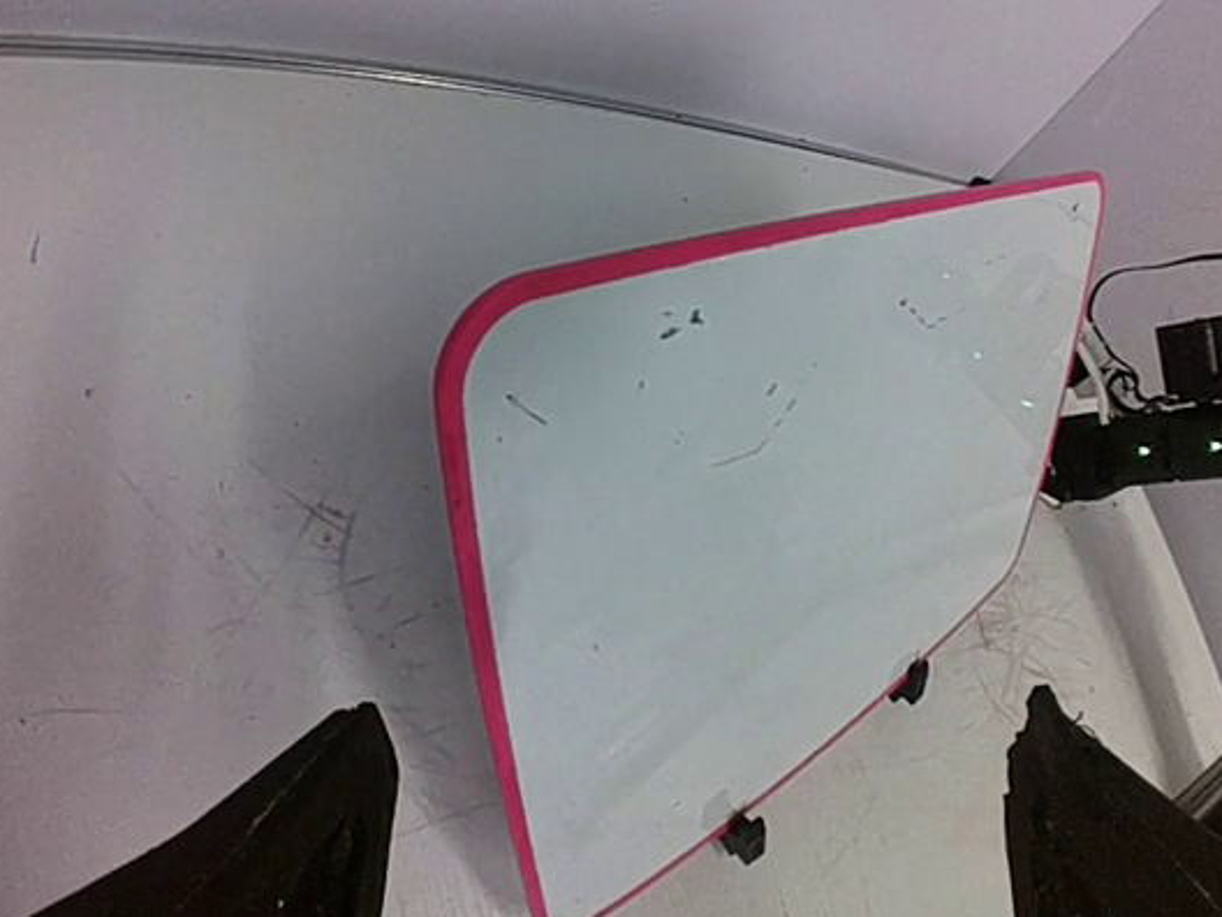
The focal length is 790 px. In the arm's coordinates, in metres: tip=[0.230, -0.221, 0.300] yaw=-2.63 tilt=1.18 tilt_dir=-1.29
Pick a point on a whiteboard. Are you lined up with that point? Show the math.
Whiteboard: at (741, 457)
Going straight down, the gripper lands at: (389, 825)
Gap right in the picture ~ 0.060 m
Gap up in the picture ~ 0.109 m
Picture right, in the arm's axes = (cos(yaw), sin(yaw)) = (cos(-2.63), sin(-2.63)) = (-0.872, -0.490)
Picture up, in the arm's axes = (-sin(yaw), cos(yaw)) = (0.490, -0.872)
Move = gap right * picture right + gap up * picture up = 0.060 * (-0.872, -0.490) + 0.109 * (0.490, -0.872) = (0.001, -0.124) m
New position = tip + move = (0.230, -0.221) + (0.001, -0.124) = (0.231, -0.345) m
Distance to move = sqrt(0.001**2 + (-0.124)**2) = 0.124 m
Lined up (within 0.02 m)? 0.124 >= 0.02, so no
